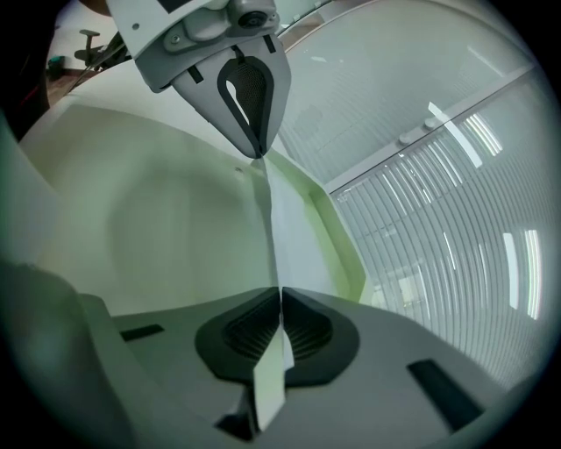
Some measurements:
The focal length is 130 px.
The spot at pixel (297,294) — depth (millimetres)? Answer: Maybe 93 millimetres.
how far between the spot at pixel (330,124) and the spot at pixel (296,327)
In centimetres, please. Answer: Around 55.8 centimetres.
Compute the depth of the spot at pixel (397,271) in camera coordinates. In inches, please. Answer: 10.3 inches, roughly.
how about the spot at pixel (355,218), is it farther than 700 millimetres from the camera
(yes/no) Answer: No.
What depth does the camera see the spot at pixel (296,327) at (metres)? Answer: Its depth is about 0.082 metres.
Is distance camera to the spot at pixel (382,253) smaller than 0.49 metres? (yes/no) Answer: Yes.
